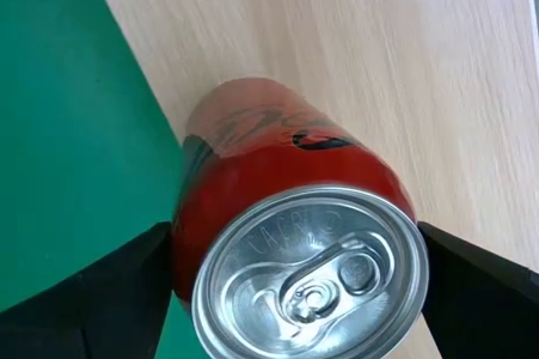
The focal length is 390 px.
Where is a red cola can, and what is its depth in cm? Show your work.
Pixel: (301, 255)
Edges: (172, 233), (418, 233)
Span in the image = 418 - 172 = 246 px
Real span ~ 5.5 cm
Distance from the camera = focal length * real span / span in the image = 390 * 5.5 / 246 = 8.7 cm
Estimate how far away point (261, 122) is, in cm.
10.8
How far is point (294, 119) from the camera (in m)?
0.106
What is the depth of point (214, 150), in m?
0.101
